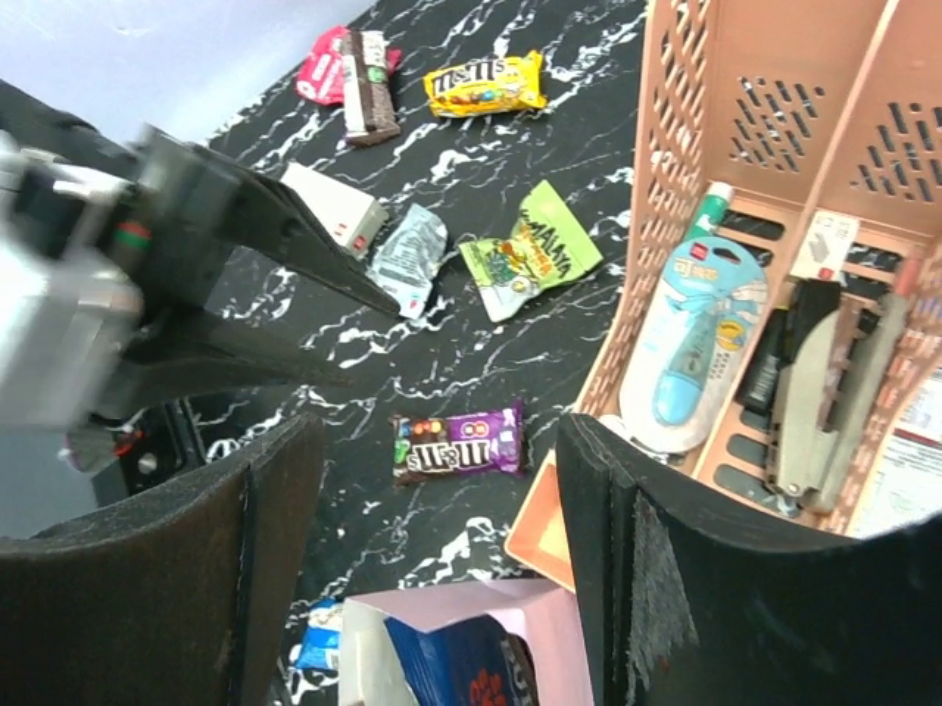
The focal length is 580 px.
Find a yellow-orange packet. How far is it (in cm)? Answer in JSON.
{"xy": [482, 87], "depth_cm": 54.5}
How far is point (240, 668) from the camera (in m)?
0.091
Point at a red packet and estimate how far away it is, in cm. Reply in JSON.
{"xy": [318, 84], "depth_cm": 63.3}
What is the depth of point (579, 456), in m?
0.125
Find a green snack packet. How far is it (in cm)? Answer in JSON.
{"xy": [551, 250], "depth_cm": 48.5}
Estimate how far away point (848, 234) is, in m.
0.407
